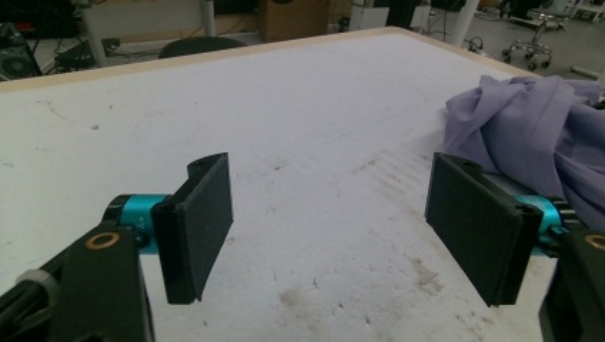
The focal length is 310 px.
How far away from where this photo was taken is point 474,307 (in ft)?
0.517

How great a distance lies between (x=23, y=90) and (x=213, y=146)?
191mm

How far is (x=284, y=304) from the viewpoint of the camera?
0.148 m

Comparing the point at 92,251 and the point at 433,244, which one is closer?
the point at 92,251

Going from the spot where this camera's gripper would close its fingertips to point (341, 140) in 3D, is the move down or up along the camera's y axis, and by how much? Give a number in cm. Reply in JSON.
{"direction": "up", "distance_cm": 3.4}

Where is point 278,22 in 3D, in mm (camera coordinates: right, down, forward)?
(-189, -1186, 2456)

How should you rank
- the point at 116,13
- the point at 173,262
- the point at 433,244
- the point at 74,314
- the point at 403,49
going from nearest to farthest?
the point at 74,314, the point at 173,262, the point at 433,244, the point at 403,49, the point at 116,13

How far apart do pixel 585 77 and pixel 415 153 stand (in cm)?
356.6

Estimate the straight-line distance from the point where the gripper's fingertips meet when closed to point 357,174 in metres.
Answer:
0.122

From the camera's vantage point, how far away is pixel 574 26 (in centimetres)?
388.2

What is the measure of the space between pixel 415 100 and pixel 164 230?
33.1cm

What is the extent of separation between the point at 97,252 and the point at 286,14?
268.5 cm

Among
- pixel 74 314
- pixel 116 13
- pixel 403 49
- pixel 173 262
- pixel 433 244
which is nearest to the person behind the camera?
pixel 74 314

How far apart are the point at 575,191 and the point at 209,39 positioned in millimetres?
1171

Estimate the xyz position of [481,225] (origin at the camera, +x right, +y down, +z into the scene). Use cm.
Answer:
(4.7, 1.4, 8.0)

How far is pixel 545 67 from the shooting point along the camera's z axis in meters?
2.797

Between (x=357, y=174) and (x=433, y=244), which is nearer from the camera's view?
(x=433, y=244)

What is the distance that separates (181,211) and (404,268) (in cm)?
13.8

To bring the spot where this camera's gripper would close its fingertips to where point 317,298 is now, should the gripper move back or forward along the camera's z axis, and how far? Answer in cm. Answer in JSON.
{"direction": "forward", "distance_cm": 3.9}

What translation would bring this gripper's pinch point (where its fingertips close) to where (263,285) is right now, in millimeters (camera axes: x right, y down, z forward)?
(-29, 50, 41)

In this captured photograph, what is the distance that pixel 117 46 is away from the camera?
6.739 feet

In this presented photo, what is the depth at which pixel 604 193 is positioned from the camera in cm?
19.2

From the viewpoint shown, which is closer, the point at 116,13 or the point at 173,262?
the point at 173,262

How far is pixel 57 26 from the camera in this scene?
2.096 m

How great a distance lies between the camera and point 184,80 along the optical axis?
0.323 meters

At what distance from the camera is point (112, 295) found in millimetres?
52

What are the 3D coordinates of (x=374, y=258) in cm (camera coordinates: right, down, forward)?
(4.1, 5.0, 17.5)
